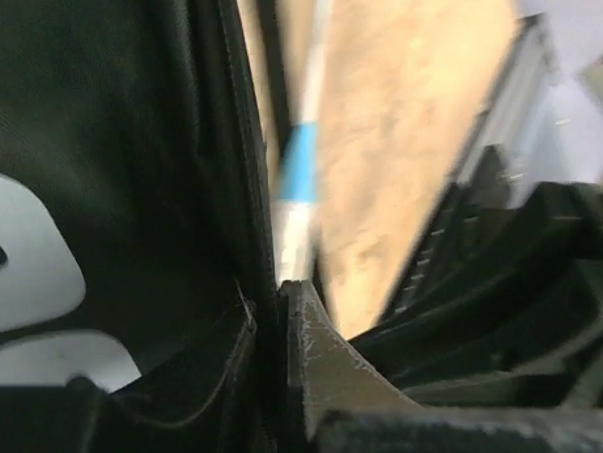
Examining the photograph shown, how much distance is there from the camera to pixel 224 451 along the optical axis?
0.245 ft

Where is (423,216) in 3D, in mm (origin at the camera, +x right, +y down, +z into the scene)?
(103, -9, 475)

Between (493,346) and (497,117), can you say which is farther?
(497,117)

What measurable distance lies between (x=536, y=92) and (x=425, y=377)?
0.532 meters

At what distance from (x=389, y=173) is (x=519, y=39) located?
0.305m

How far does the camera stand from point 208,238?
202 millimetres

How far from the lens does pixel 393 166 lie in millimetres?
434

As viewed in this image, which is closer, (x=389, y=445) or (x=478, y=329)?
(x=389, y=445)

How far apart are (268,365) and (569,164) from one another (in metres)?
0.752

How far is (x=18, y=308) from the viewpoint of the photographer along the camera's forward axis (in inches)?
8.01

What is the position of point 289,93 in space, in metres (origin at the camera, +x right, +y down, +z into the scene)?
(-0.007, -0.081, 0.341)

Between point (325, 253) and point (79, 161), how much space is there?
0.207 m

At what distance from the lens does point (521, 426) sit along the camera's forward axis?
33mm

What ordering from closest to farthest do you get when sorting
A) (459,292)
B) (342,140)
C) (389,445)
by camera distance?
1. (389,445)
2. (459,292)
3. (342,140)

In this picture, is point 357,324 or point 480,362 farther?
point 357,324

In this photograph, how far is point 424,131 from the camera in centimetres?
46.6

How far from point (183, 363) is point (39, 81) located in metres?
0.140

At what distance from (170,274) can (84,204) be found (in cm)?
3.9

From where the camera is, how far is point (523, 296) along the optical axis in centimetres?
21.4

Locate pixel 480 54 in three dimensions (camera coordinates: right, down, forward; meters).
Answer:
(0.176, -0.169, 0.540)

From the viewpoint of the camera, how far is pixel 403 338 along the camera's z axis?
9.08 inches

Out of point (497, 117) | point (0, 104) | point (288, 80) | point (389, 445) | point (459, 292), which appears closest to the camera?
point (389, 445)

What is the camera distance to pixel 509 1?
588 millimetres
